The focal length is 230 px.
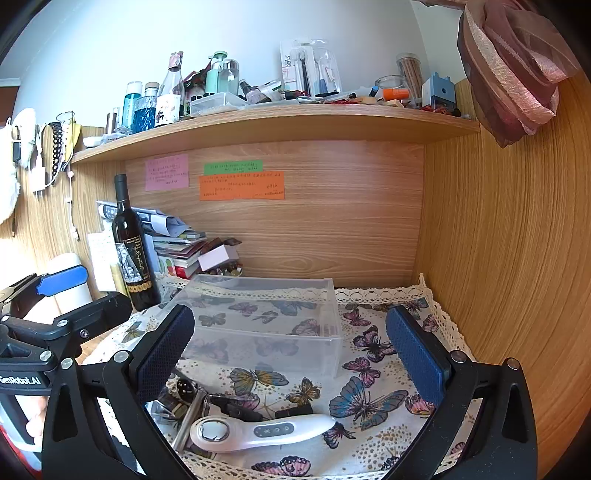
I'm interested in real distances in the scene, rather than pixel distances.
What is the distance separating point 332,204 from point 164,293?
43.1cm

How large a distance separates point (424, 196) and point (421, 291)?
207 mm

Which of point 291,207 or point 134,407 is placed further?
point 291,207

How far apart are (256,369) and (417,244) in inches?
17.01

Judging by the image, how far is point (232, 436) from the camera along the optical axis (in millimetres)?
157

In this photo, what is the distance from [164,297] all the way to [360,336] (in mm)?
421

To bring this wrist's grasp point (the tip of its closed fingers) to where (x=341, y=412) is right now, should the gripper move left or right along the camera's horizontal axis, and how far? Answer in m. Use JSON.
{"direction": "right", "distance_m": 0.060}

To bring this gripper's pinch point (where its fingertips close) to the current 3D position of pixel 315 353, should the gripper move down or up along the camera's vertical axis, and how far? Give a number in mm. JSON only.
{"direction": "down", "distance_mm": 99}

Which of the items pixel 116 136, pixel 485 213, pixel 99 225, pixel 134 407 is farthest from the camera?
pixel 99 225

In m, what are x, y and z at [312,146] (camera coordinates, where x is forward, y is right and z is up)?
(0.451, 0.048, 0.211)

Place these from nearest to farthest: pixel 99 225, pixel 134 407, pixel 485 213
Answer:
pixel 134 407, pixel 485 213, pixel 99 225

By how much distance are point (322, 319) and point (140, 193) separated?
570mm

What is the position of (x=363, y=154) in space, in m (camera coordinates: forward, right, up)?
(0.442, 0.157, 0.193)

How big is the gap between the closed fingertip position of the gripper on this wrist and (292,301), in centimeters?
33.6

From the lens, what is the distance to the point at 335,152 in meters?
0.450

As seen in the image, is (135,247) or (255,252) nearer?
(135,247)

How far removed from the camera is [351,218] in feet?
1.609

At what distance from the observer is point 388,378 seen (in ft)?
0.826

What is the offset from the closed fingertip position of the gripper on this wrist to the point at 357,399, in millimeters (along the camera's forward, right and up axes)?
(99, 82, -156)

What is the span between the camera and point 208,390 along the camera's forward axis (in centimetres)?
24.2

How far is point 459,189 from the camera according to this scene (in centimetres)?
29.2

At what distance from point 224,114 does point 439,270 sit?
44.4 centimetres

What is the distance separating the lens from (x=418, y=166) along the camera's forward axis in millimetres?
428

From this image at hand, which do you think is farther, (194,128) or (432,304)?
(432,304)

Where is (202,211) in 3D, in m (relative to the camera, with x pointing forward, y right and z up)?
(0.527, -0.213, 0.084)

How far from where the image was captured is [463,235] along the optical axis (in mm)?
289

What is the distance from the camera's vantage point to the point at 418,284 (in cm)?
46.0
